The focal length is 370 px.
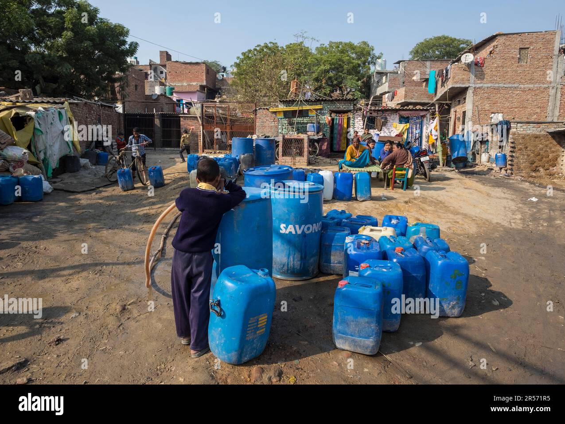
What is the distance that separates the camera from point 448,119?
2658 centimetres

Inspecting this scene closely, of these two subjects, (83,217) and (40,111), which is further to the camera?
(40,111)

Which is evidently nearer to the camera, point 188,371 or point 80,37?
point 188,371

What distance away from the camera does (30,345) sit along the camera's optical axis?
334cm

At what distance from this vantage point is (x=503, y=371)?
10.1 ft

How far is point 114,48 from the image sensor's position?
749 inches

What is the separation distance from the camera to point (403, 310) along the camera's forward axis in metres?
3.91

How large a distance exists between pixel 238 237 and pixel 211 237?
43 centimetres

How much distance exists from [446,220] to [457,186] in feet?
13.9

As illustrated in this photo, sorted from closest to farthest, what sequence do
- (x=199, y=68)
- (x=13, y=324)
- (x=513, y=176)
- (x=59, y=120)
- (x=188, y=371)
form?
(x=188, y=371) < (x=13, y=324) < (x=59, y=120) < (x=513, y=176) < (x=199, y=68)

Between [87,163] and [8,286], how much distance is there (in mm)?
9998

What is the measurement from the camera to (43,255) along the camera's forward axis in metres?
5.51

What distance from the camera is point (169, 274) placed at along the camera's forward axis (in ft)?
16.1

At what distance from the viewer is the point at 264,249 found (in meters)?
3.66

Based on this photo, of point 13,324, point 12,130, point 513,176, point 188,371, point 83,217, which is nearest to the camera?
point 188,371

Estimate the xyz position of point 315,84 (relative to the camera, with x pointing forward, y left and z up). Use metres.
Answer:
(29.66, -2.64, 10.30)

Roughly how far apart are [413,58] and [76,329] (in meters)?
52.2

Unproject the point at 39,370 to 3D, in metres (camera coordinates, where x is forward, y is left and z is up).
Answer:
(3.00, 1.97, -1.28)

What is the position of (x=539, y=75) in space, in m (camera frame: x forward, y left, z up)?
(20.42, -14.31, 7.59)

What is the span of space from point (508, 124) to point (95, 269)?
59.9 feet

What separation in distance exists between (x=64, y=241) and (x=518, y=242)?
7999 mm

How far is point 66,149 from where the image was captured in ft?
39.5

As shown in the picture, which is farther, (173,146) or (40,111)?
(173,146)
